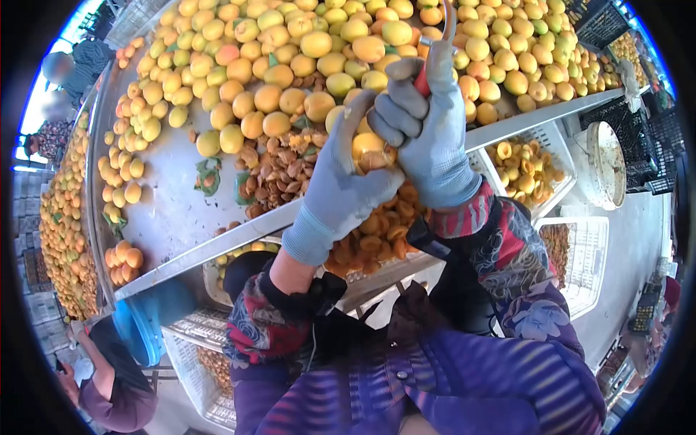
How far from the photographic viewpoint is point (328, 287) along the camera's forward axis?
25.9 cm

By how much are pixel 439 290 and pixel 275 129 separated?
403mm

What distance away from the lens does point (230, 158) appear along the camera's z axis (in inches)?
13.13

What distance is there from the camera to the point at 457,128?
154 mm

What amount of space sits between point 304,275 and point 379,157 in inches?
5.34

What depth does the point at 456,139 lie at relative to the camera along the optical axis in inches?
6.19

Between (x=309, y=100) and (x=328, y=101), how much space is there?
0.089 ft

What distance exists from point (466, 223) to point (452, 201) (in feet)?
0.078

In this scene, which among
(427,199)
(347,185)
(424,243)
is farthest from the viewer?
(424,243)

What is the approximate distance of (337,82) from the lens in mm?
294

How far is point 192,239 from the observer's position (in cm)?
33.1

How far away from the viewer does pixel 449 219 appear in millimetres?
190

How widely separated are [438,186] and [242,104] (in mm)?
310

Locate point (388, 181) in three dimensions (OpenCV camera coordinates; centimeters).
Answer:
(2.9, -2.3, 17.8)

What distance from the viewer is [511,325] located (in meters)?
0.173

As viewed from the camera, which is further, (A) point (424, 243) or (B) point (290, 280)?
(A) point (424, 243)

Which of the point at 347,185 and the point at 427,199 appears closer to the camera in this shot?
the point at 347,185

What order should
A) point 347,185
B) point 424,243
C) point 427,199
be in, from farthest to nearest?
point 424,243, point 427,199, point 347,185

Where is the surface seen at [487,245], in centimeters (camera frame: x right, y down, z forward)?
(13.7, 3.6, 19.2)

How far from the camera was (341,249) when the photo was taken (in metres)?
0.543

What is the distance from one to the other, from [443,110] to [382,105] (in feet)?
0.186

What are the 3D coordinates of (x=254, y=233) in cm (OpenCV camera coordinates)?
(-12.7, 3.1, 27.0)
